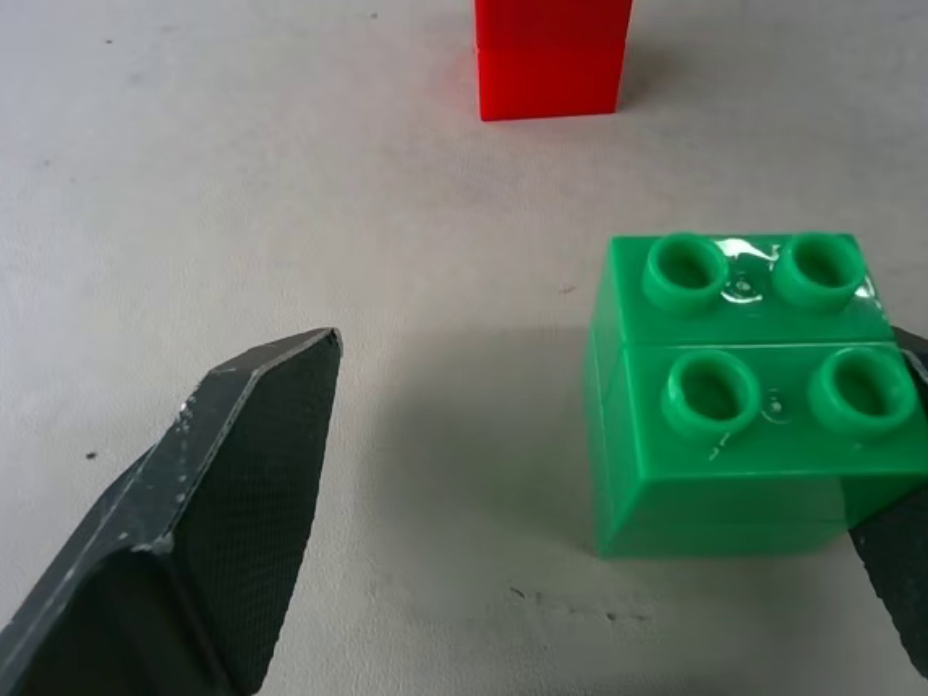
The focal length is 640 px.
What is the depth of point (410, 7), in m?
0.17
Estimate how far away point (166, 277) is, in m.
0.12
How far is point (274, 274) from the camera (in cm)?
12.3
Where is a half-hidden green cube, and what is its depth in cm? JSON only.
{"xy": [757, 420], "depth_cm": 7.2}
